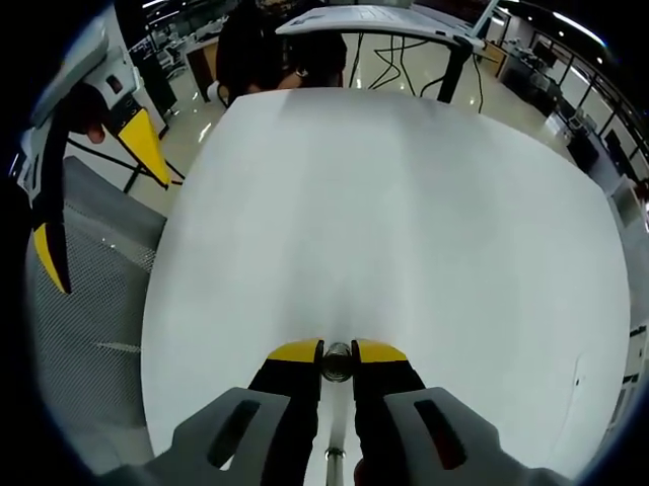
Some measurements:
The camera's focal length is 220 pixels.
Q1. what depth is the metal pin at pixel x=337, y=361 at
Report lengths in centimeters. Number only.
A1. 9.7

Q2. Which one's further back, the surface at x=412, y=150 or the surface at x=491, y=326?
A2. surface at x=412, y=150

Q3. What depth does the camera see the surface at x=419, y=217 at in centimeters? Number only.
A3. 19.5

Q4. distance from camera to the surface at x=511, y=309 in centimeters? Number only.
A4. 15.6

